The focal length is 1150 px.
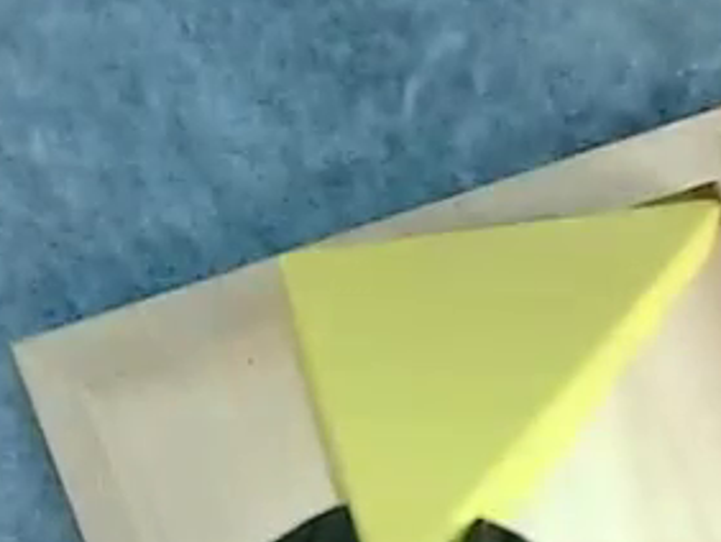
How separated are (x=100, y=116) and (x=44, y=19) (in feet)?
0.054

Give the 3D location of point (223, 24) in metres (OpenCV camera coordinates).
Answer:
(-0.021, -0.038, 0.183)

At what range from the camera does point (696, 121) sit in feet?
0.552

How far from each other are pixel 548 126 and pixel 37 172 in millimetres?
81

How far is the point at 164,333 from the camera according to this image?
182mm

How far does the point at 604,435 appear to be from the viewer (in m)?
0.182

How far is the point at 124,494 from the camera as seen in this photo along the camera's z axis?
0.621ft

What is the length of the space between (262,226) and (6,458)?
57 millimetres

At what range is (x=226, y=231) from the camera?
0.613 feet

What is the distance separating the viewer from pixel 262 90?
0.603ft

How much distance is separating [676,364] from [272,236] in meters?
0.068

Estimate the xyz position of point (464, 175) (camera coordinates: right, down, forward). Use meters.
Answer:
(0.016, -0.015, 0.182)

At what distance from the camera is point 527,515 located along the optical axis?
185 mm

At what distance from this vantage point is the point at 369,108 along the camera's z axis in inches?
7.18

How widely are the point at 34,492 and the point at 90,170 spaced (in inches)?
2.12

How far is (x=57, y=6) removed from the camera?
0.610 ft

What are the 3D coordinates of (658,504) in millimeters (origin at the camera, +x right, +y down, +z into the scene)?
(48, 38, 182)
